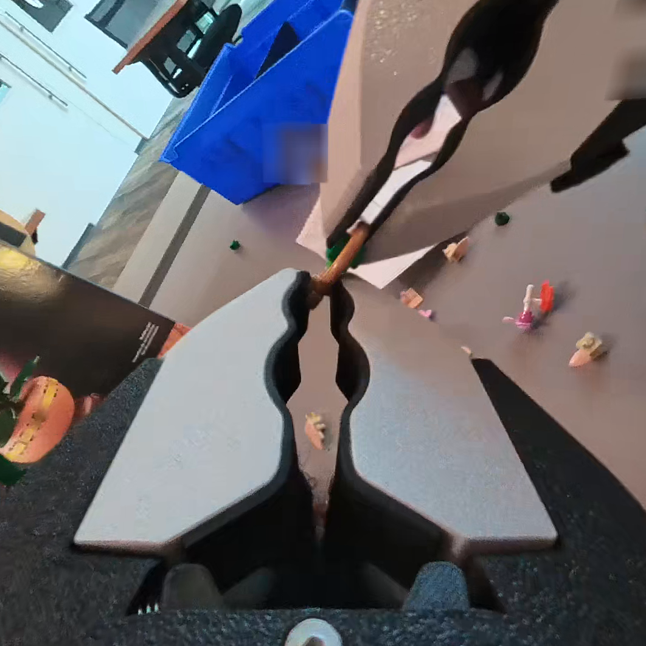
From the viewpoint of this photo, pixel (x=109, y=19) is 280.3 centimetres away.
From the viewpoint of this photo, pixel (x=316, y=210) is 42.9 centimetres away.
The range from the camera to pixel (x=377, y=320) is 10.6 centimetres.
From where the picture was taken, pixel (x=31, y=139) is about 435.8 centimetres away.
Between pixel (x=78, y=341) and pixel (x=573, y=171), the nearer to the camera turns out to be pixel (x=573, y=171).
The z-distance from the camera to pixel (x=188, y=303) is 54.4 centimetres.
